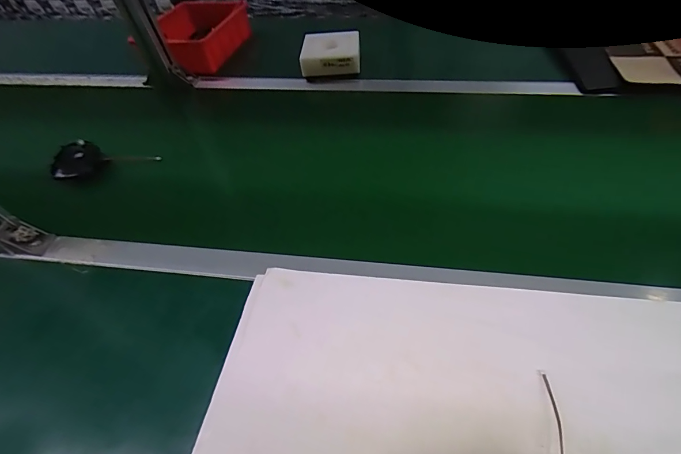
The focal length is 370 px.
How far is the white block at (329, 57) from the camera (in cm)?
76.0
